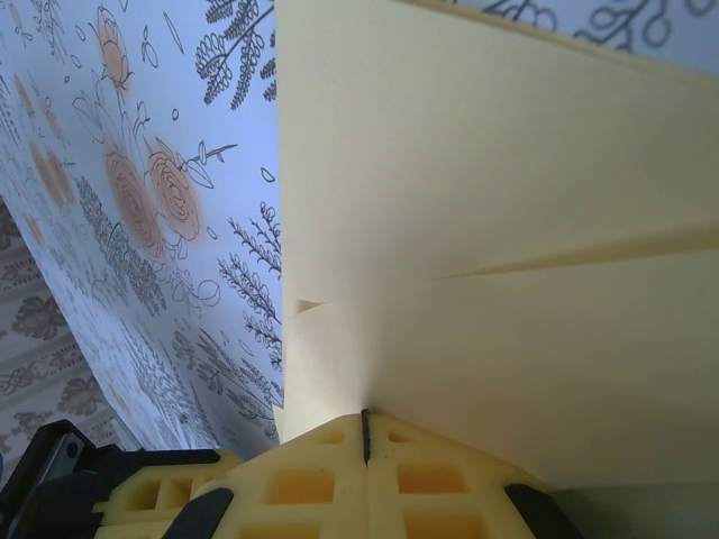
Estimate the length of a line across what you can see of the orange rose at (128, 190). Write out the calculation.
True span ≈ 3.8 cm
Endpoints: (112, 152), (156, 256)
Span in pixels = √((156 − 112)² + (256 − 152)²) = 113 px
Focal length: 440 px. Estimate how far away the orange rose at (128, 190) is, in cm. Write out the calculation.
Distance = focal length × true span / span in pixels = 440 × 3.8 / 113 = 14.8 cm
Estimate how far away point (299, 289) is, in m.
0.093
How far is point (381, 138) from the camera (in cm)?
6.2
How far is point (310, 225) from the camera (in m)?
0.081
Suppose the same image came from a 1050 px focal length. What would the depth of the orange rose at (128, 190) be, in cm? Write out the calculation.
Distance = focal length × true span / span in pixels = 1050 × 3.8 / 113 = 35.3 cm
